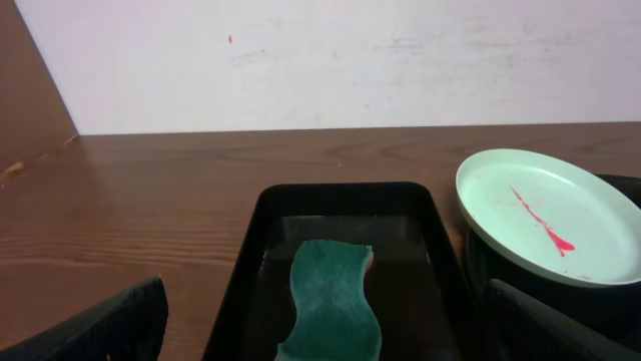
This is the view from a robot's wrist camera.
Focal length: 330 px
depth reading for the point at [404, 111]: 23in.
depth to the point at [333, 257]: 11in.
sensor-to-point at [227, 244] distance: 14in.
